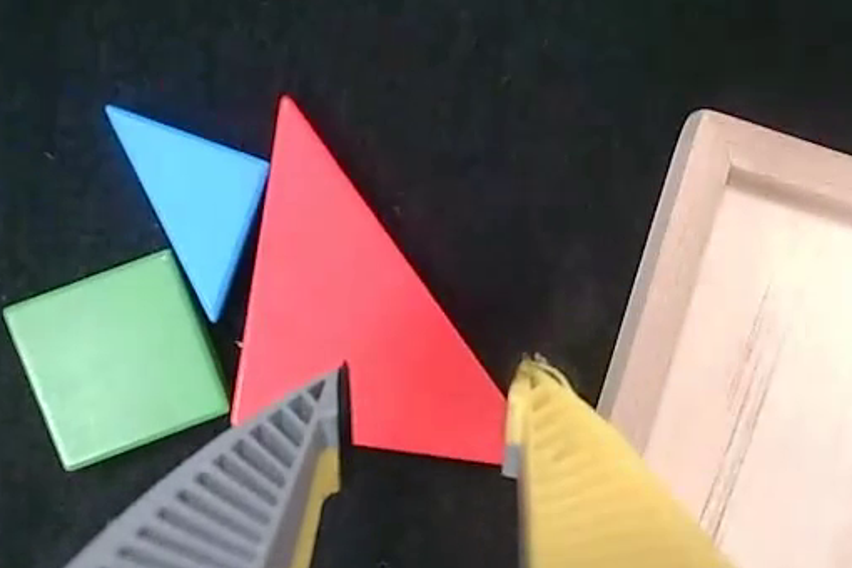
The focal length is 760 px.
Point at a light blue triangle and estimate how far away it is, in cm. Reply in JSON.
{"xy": [196, 192], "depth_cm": 15.2}
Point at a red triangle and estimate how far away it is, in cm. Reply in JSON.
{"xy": [346, 319], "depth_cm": 15.4}
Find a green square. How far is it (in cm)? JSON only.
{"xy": [117, 358], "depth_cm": 15.2}
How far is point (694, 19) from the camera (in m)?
0.17
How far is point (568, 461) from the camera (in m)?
0.11
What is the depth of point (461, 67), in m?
0.16
